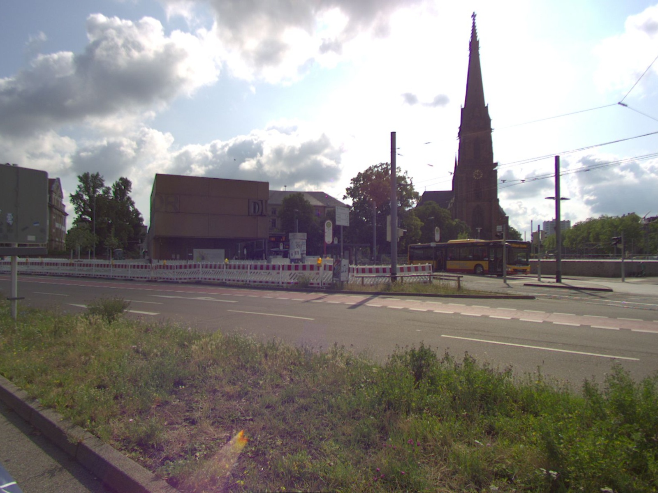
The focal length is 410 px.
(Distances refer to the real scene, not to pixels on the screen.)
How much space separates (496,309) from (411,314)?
2890mm

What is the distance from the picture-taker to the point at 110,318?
843 centimetres

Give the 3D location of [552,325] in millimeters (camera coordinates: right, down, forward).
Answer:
(4930, 1696, 9497)

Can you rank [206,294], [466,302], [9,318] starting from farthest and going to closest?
[206,294] → [466,302] → [9,318]

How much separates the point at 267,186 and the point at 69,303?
872 inches

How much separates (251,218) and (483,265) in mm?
18764

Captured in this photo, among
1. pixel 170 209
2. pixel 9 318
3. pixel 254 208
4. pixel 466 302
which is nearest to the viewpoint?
pixel 9 318

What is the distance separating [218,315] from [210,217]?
75.1ft

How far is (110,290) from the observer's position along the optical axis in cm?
1891

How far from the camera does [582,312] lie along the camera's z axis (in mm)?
11932

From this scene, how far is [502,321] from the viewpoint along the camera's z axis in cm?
983

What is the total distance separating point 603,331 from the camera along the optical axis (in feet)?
28.8

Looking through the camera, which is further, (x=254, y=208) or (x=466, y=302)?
(x=254, y=208)

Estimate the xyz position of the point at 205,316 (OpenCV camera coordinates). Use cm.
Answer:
(-323, 177, 1053)

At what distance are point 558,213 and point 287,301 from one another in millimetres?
18434

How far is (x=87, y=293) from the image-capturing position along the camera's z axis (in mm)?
17148

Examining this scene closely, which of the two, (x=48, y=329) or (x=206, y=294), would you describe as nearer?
(x=48, y=329)

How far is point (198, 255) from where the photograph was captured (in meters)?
32.5

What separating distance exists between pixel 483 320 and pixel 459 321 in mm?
630

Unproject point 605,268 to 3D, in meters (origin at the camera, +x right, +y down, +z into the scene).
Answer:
(22.12, 1.76, 34.74)

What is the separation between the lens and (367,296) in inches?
610

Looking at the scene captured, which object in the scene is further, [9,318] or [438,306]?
[438,306]

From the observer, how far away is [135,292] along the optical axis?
17.5 metres
